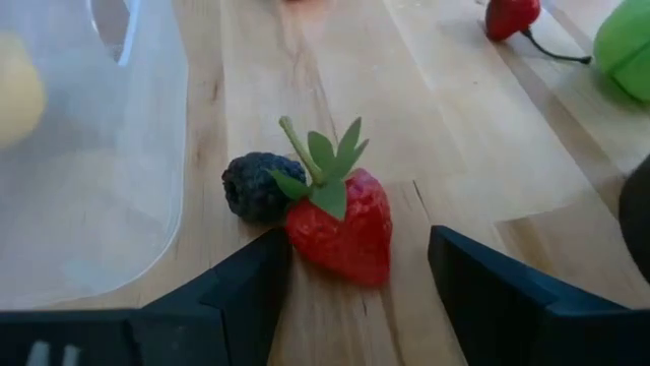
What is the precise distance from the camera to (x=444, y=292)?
0.310 ft

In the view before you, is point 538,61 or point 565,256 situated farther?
point 538,61

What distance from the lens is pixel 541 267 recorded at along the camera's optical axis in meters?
0.111

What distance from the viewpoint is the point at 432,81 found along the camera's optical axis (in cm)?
15.5

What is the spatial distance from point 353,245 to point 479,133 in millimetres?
81

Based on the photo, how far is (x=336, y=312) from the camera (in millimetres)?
103

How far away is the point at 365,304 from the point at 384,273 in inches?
0.48

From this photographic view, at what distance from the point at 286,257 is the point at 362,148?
0.144 feet

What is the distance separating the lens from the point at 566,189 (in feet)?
0.417

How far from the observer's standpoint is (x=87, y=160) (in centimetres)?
12.4

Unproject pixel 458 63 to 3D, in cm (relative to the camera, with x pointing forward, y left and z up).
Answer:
(16.2, -6.2, 5.9)

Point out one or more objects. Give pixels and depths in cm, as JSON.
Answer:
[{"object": "strawberry", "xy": [340, 226], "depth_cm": 9.5}]

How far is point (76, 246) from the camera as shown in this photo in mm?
109

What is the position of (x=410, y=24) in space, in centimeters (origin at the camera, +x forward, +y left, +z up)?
(17.7, -4.2, 8.5)

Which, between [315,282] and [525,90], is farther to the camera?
[525,90]

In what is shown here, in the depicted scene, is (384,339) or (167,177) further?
(167,177)

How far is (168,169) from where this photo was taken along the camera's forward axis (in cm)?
12.6

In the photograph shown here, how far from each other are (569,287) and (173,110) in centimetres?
14.7
